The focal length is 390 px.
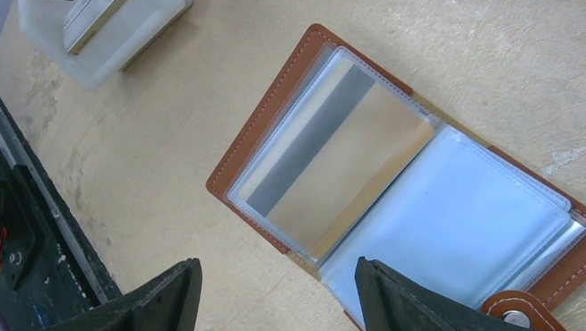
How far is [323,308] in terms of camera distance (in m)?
0.204

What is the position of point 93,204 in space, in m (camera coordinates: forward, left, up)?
(0.346, 0.181, -0.035)

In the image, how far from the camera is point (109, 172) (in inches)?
13.38

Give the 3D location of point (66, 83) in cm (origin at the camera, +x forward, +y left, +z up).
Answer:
(41.2, 24.3, 8.8)

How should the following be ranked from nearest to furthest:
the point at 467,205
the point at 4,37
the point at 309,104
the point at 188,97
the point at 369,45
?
the point at 467,205, the point at 309,104, the point at 369,45, the point at 188,97, the point at 4,37

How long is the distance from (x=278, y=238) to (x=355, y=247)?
0.130 feet

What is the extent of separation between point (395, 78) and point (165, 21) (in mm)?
181

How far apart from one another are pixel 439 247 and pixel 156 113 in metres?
0.240

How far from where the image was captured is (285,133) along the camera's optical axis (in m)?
0.187

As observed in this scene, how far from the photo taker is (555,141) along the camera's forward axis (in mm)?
159

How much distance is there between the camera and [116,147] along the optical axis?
1.110ft

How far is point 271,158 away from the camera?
0.624 ft

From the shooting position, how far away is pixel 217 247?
0.831 feet

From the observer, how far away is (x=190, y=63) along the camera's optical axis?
298mm

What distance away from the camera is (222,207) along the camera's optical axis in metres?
0.257

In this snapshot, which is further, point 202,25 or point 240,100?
point 202,25

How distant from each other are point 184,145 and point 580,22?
0.239 m

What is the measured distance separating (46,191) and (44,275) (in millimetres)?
90

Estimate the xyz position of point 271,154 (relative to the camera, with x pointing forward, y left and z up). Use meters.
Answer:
(0.190, 0.010, 0.005)

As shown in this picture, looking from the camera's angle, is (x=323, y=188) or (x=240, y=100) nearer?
(x=323, y=188)

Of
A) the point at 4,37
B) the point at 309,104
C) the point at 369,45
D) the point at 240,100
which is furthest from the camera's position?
the point at 4,37

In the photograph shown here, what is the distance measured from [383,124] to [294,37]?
0.323 ft

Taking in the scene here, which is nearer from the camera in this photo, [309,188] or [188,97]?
[309,188]
